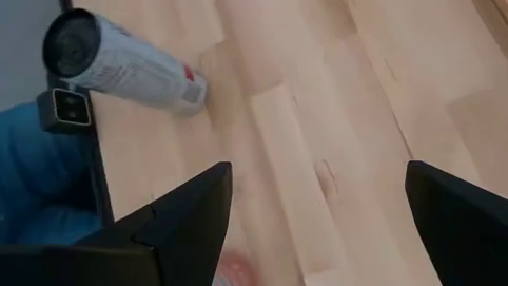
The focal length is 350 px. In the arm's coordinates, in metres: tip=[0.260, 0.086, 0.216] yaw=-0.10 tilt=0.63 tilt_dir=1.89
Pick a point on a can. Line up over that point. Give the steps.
Can: pixel (120, 61)
Spot straight below the gripper: (372, 183)
Error right in the image ≈ -0.176 m
Error up in the image ≈ 0.091 m
Image right, in the arm's axes = (cos(yaw), sin(yaw)) = (cos(-0.10), sin(-0.10)) = (0.995, -0.100)
Image up, in the arm's axes = (-sin(yaw), cos(yaw)) = (0.100, 0.995)
Move = error right * image right + error up * image up = -0.176 * (0.995, -0.100) + 0.091 * (0.100, 0.995) = (-0.166, 0.108) m
New position = tip + move = (0.260, 0.086) + (-0.166, 0.108) = (0.094, 0.194) m
Distance to move = sqrt((-0.166)^2 + 0.108^2) = 0.198 m
Already lined up (within 0.02 m)? 0.198 >= 0.02, so no
